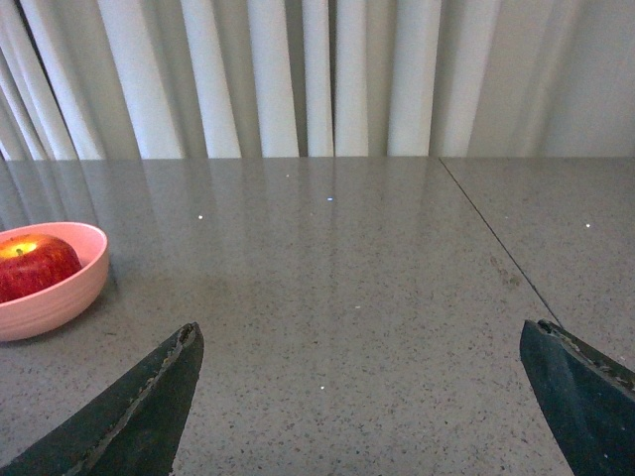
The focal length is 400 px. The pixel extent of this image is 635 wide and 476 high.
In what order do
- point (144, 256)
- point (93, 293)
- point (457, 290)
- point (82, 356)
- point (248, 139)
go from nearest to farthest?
point (82, 356)
point (93, 293)
point (457, 290)
point (144, 256)
point (248, 139)

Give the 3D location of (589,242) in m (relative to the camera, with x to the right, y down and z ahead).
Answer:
(0.305, -0.001, 0.440)

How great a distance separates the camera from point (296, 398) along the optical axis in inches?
10.23

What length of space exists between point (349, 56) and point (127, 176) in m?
0.404

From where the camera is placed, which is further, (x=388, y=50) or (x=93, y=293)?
(x=388, y=50)

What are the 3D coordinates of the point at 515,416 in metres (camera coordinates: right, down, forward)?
(0.124, 0.109, 0.246)

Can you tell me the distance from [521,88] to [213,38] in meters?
0.519

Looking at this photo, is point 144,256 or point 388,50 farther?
point 388,50

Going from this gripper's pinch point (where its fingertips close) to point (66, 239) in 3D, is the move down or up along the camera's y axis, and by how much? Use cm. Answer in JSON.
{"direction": "up", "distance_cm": 2.6}

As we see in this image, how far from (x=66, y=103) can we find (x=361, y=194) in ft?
1.703

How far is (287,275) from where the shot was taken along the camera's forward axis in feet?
1.272

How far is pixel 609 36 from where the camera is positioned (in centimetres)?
62.8

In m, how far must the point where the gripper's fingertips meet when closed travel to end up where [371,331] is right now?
0.223

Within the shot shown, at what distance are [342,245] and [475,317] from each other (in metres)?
0.162

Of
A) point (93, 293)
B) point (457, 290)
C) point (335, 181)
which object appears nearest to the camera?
point (93, 293)

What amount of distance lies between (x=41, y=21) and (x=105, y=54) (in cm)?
8.9

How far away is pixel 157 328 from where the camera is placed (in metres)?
0.321

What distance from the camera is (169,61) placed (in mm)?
654

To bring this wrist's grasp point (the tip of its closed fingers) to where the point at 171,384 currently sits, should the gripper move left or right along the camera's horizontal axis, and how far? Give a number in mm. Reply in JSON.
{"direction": "left", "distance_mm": 39}

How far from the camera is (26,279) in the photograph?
0.968 feet

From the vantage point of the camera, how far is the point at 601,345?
0.987 ft

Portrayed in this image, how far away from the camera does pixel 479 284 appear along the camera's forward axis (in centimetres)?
37.0

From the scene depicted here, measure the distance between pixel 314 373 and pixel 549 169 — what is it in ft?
1.929

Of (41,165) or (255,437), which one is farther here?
(41,165)

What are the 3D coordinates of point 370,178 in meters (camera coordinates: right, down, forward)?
(0.082, -0.100, 0.615)

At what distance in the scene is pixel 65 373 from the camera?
0.919 ft

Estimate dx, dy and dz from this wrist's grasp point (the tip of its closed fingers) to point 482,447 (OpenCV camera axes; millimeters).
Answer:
(88, 97, 128)
